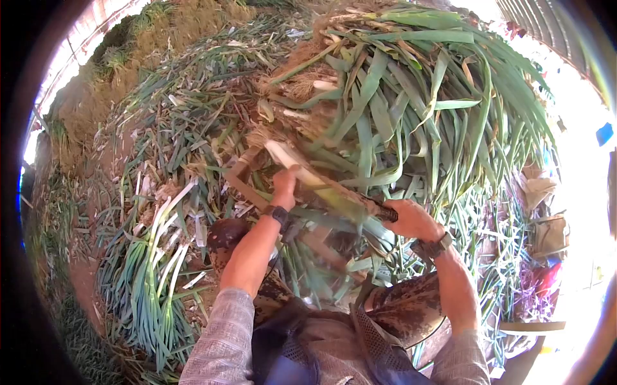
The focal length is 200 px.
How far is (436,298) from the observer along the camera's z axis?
0.347 m

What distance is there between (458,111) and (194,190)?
1080 mm

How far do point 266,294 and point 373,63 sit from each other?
607 mm

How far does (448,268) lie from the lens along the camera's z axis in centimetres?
31.0

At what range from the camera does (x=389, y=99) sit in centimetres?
43.4

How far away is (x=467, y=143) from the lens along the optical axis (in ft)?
1.237

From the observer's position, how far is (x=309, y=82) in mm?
495

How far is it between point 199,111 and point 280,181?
3.036ft

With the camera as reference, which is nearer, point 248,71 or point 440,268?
point 440,268

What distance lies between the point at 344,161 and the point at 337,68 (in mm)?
275

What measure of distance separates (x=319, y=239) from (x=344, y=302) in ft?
1.482

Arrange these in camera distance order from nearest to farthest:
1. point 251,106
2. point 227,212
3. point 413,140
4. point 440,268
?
point 440,268, point 413,140, point 227,212, point 251,106

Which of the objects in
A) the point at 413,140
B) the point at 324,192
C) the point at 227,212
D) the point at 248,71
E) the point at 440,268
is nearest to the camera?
the point at 440,268

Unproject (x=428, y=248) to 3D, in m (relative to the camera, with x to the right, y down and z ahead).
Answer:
(0.222, 0.111, 0.361)

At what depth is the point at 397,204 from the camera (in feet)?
1.372

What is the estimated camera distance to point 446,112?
1.229ft

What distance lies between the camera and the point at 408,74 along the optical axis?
15.32 inches

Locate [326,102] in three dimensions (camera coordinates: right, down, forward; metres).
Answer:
(0.012, -0.271, 0.527)

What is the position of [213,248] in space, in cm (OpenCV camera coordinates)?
(-23.3, 11.2, 36.8)

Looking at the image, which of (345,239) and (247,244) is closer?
(247,244)

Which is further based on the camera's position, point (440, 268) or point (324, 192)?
point (324, 192)

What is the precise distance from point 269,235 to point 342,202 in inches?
8.47

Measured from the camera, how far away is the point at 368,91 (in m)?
0.397
